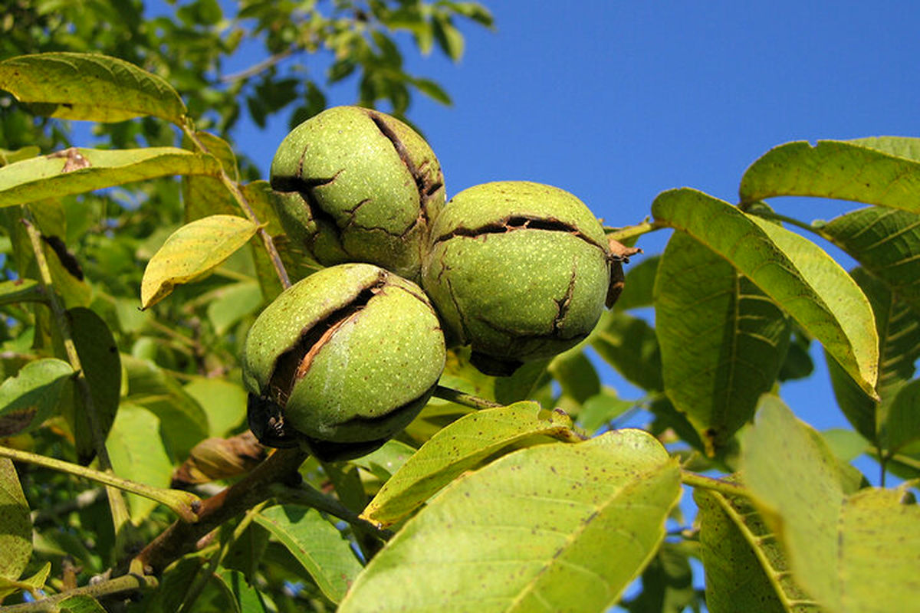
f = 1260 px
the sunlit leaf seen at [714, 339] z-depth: 393mm
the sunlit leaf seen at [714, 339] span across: 40mm
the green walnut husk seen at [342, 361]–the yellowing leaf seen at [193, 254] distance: 50mm
